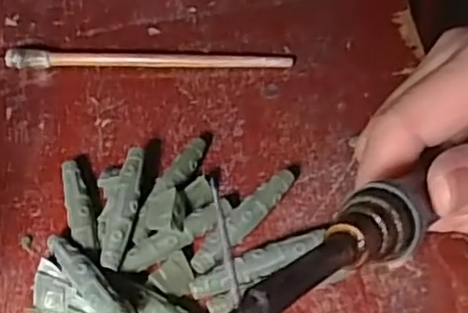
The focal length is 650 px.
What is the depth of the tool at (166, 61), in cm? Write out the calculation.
Opposite edges: (3, 58), (294, 58)
True span parallel to the image plane ≈ 14.3 cm
Span in pixels = 294 − 3 = 291 px
Depth = focal length × true span ÷ span in pixels = 650 × 14.3 ÷ 291 = 31.9 cm
